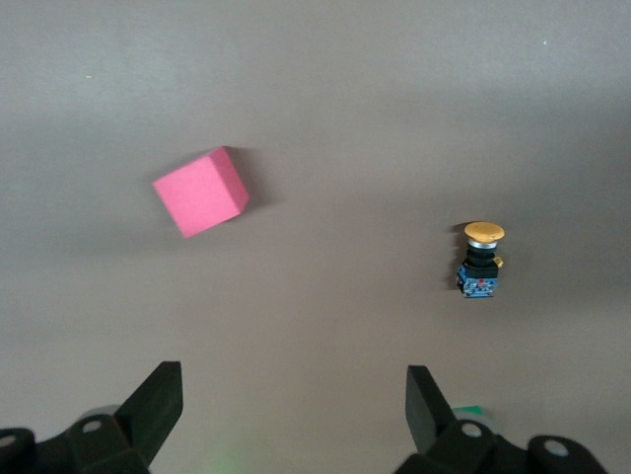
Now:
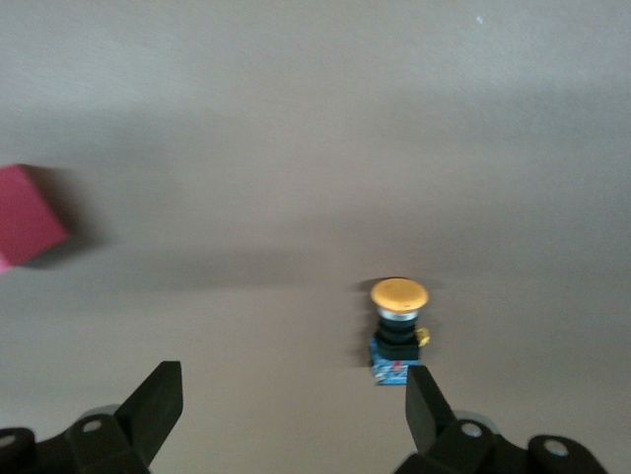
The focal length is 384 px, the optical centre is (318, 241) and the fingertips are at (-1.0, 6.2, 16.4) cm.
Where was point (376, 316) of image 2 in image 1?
[465, 247]
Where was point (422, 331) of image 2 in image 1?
[498, 258]
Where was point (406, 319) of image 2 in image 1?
[489, 247]
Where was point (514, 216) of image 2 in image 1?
[562, 176]
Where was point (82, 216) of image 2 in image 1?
[262, 183]
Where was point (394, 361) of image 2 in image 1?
[479, 279]
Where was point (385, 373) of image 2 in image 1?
[472, 289]
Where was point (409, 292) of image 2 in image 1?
[490, 229]
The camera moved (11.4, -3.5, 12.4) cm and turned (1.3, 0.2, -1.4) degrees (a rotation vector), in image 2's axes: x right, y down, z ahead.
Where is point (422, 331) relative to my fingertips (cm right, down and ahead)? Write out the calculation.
Match in image 1: (498, 258)
Lens distortion: small
Corrected for the turn = (498, 258) rotated by (-1.3, -0.2, 1.4) degrees = (496, 271)
Disparity in x = 496 - 422 = 74 px
Pixels from centre = 496 - 318 = 178 px
Depth = (focal length * move right - pixels from centre * move ahead) / disparity = (384 * 11.4 - 178 * 12.4) / 74 = (4377.6 - 2207.2) / 74 = 2170.4 / 74 = 29.3 cm
Right of the camera = (x - centre x) * depth / focal length = (422 - 318) * 29.3 / 384 = 7.9 cm
Down from the camera = (y - centre y) * depth / focal length = (331 - 241) * 29.3 / 384 = 6.9 cm
From the fingertips = (right, down, depth) - fingertips = (7.9, 6.9, 29.3) - (-1.0, 6.2, 16.4) = (8.9, 0.7, 12.9) cm
Between the fingers? no
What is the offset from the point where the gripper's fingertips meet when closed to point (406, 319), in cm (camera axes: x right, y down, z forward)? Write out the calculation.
Match in image 1: (489, 247)
Lens distortion: small
Corrected for the turn = (489, 247) rotated by (-1.3, -0.2, 1.4) degrees = (487, 260)
Disparity in x = 487 - 406 = 81 px
Pixels from centre = 487 - 318 = 169 px
Depth = (focal length * move right - pixels from centre * move ahead) / disparity = (384 * 11.4 - 169 * 12.4) / 81 = (4377.6 - 2095.6) / 81 = 2282 / 81 = 28.2 cm
Right of the camera = (x - centre x) * depth / focal length = (406 - 318) * 28.2 / 384 = 6.5 cm
Down from the camera = (y - centre y) * depth / focal length = (319 - 241) * 28.2 / 384 = 5.7 cm
From the fingertips = (right, down, depth) - fingertips = (6.5, 5.7, 28.2) - (-1.0, 6.2, 16.4) = (7.5, -0.5, 11.8) cm
Between the fingers? no
